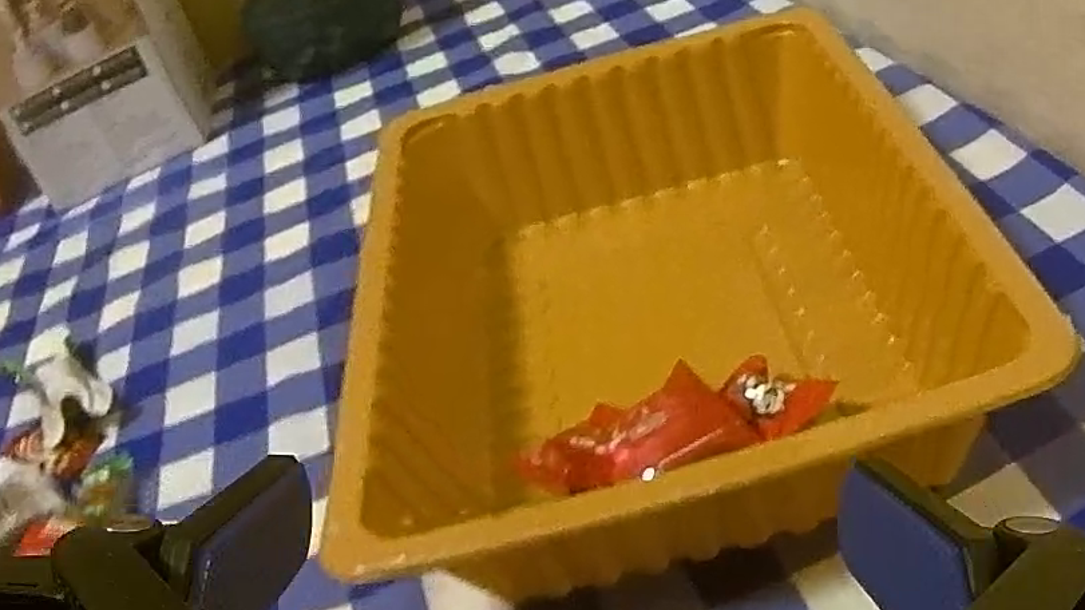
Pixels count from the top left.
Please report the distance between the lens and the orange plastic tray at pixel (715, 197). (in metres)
0.461 metres

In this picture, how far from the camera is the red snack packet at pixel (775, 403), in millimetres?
322 millimetres

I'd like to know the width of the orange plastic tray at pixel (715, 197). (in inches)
8.4 inches

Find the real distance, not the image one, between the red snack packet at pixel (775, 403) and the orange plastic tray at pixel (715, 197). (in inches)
6.2 inches

